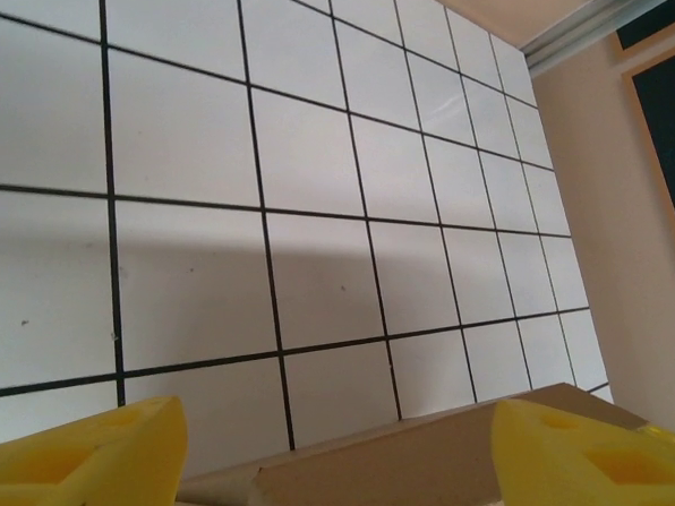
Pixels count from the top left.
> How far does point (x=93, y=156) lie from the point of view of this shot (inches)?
10.0
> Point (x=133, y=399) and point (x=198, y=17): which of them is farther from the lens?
point (x=198, y=17)
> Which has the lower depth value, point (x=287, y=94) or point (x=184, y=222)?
point (x=184, y=222)
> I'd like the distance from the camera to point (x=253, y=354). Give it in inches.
11.2
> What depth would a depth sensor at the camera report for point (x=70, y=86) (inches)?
10.1
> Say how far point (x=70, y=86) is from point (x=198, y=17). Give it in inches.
4.5
